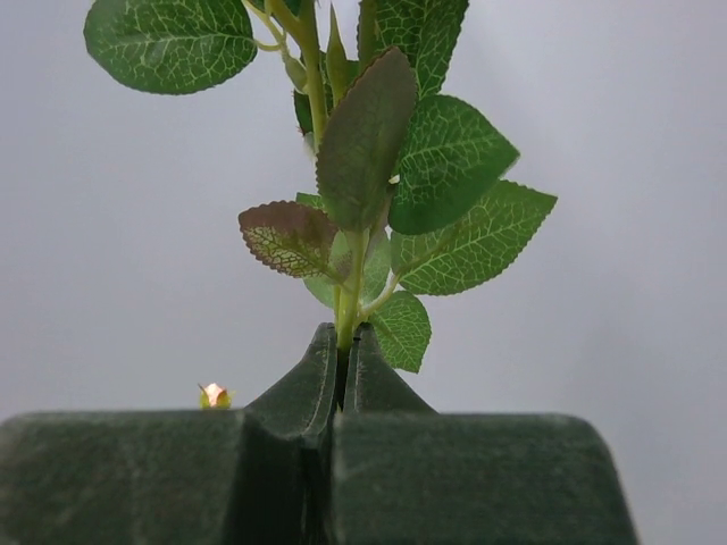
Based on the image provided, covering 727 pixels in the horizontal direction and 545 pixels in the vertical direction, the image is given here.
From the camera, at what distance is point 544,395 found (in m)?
0.494

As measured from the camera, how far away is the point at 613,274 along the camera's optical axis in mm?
464

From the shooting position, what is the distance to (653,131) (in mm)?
440

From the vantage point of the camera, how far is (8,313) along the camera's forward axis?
54.7 cm

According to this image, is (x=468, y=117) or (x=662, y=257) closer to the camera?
(x=468, y=117)

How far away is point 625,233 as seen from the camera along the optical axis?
1.500 ft

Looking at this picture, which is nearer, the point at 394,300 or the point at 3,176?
the point at 394,300

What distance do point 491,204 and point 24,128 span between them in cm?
59.4

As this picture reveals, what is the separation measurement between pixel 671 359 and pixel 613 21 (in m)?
0.350

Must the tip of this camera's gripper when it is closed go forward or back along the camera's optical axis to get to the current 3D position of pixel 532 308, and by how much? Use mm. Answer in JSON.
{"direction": "forward", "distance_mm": 334}

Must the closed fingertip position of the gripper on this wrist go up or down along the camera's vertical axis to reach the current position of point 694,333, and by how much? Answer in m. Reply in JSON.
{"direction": "down", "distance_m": 0.041}

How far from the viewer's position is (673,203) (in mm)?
445

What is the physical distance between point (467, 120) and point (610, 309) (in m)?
0.442

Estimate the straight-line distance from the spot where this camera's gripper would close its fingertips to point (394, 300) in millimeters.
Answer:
19

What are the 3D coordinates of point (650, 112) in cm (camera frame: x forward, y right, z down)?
(43.9, 28.3, -16.2)

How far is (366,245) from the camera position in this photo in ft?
0.363

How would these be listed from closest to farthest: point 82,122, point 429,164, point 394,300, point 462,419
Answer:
point 462,419, point 429,164, point 394,300, point 82,122

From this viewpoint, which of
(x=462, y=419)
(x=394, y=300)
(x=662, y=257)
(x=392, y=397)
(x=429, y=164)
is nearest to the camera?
(x=462, y=419)

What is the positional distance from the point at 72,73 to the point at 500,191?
0.563 m

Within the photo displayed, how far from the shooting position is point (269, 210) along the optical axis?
10.0 cm

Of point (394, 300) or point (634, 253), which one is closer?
point (394, 300)

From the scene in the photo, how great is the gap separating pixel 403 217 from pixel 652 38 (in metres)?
0.470

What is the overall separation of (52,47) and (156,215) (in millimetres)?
220

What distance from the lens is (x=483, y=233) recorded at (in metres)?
0.133

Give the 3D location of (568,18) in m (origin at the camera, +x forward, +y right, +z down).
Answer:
(0.442, 0.202, -0.257)

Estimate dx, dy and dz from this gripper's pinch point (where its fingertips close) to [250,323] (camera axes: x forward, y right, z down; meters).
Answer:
(0.357, -0.126, 0.035)

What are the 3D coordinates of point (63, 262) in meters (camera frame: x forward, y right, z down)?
(0.525, -0.361, -0.014)
